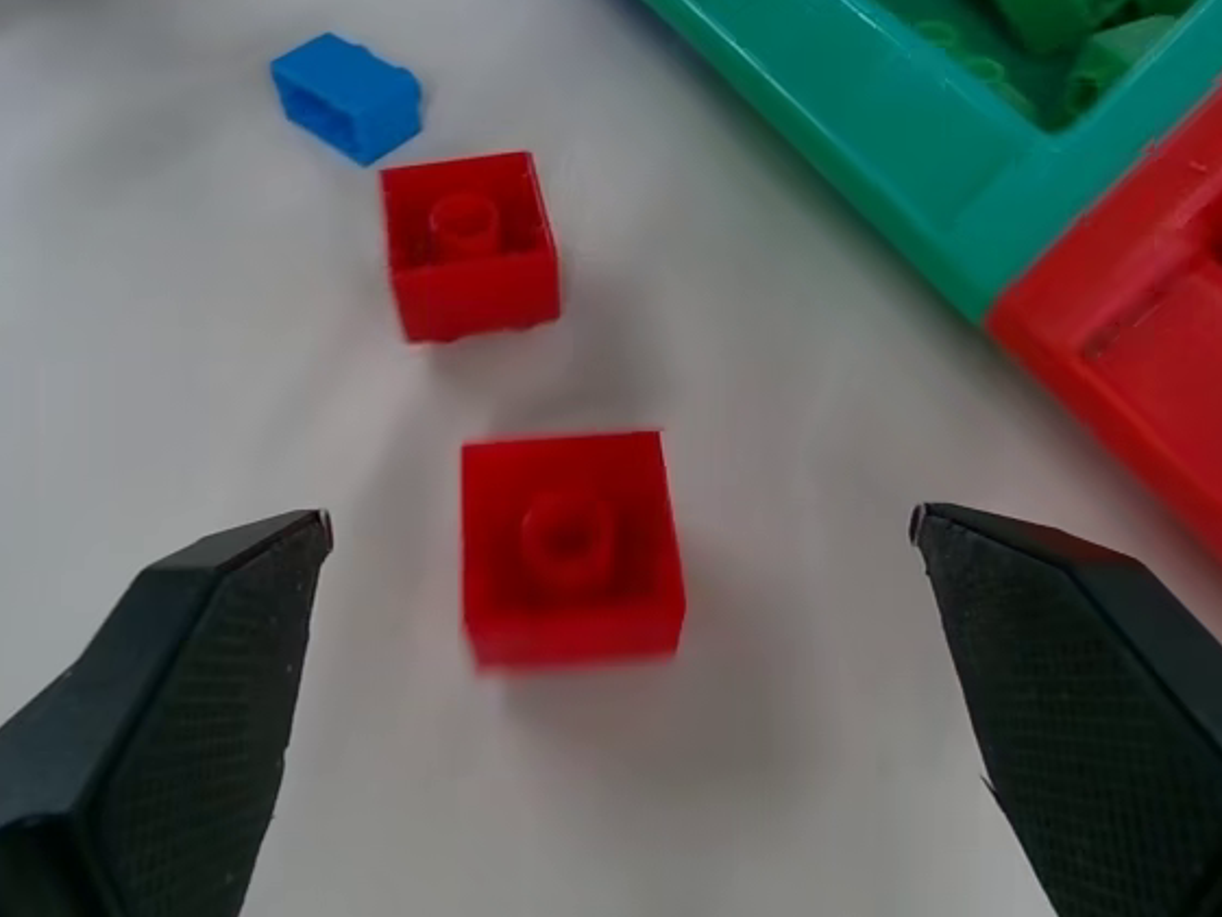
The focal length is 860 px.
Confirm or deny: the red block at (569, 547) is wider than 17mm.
Yes.
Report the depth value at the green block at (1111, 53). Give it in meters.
Its depth is about 0.182m.
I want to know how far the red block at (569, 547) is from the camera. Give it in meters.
Roughly 0.132m from the viewpoint.
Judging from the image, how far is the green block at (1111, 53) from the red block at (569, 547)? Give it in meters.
Around 0.161m, point to point.
